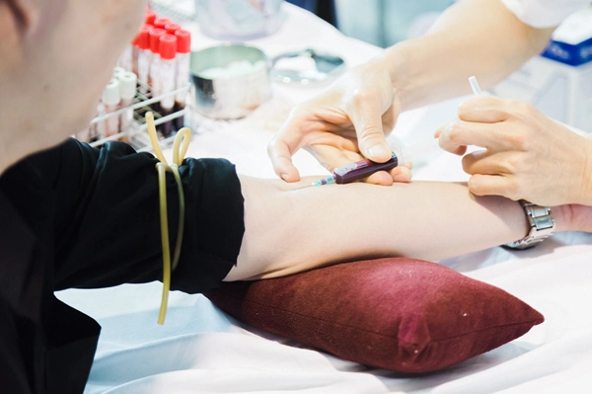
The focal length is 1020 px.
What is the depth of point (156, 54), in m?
1.124
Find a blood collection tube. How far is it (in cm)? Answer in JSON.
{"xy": [167, 79], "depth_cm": 112.4}
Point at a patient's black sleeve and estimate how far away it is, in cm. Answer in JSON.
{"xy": [132, 218], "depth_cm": 81.7}
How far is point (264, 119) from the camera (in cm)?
119.1
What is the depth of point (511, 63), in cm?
115.4
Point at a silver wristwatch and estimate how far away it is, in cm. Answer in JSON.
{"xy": [536, 226], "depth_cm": 96.4}
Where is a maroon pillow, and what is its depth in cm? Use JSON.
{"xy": [383, 311], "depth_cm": 79.4}
